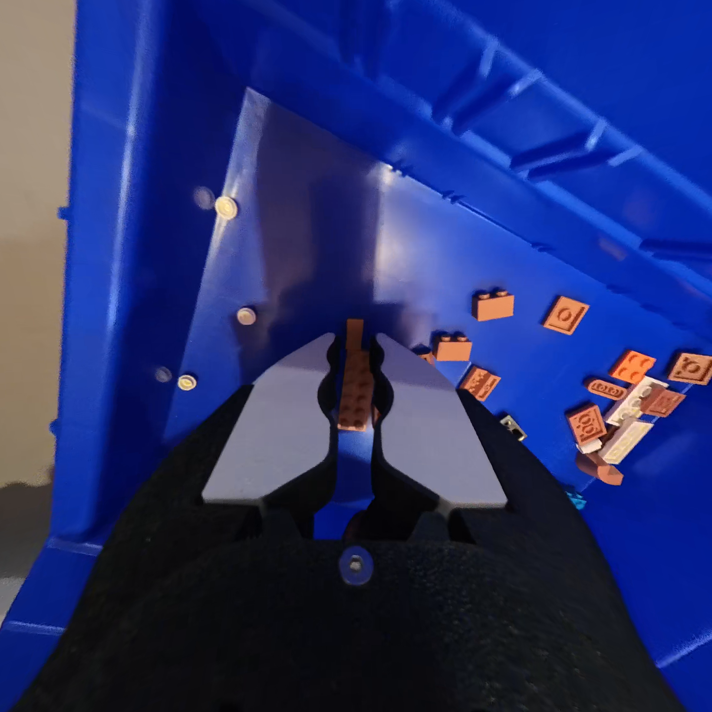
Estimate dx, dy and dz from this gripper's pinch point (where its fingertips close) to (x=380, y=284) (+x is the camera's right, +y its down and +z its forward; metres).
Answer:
(0.012, -0.024, -0.008)

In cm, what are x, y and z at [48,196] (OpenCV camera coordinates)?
(-12.0, -6.2, 11.7)

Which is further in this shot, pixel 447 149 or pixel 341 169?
pixel 341 169

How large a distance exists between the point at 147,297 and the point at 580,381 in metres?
0.206

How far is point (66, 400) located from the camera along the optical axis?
10.0cm

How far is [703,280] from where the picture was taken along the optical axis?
90 mm

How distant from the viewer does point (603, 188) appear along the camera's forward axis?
6.8 cm

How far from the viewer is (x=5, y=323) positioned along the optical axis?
0.137 meters

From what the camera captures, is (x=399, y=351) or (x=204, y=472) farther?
(x=399, y=351)

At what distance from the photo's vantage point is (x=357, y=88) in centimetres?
7.4

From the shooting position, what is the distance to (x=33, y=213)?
11.9 centimetres

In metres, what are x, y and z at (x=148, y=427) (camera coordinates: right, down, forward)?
(-0.096, 0.033, 0.138)

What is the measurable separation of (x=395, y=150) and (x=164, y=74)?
0.066 metres

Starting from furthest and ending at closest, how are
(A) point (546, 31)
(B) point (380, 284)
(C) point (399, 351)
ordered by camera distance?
(B) point (380, 284)
(C) point (399, 351)
(A) point (546, 31)

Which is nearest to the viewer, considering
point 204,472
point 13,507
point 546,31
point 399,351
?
point 546,31

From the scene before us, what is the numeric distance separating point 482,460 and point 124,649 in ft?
0.235

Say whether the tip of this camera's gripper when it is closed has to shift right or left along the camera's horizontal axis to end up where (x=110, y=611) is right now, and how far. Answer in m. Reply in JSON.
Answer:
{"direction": "left", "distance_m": 0.039}

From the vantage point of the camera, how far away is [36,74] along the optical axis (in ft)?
0.333

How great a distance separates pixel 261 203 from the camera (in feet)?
0.391

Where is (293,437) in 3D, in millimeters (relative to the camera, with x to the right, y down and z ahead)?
(-16, 21, 77)

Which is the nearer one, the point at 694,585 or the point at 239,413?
the point at 239,413

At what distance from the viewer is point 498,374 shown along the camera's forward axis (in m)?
0.160

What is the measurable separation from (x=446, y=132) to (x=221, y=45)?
6.6cm

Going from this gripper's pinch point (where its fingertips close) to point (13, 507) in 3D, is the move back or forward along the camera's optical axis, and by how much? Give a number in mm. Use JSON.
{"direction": "forward", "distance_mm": 42}

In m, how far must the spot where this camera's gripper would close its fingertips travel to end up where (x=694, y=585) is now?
0.205

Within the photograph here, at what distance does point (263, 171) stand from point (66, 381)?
3.92 inches

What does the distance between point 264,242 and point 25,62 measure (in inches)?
3.63
